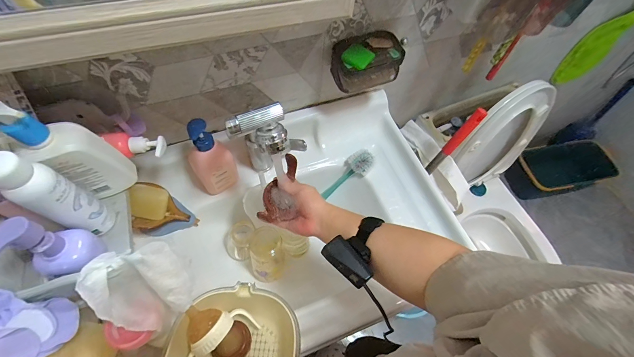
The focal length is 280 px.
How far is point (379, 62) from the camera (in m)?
0.534
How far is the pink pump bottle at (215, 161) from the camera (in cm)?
56.9
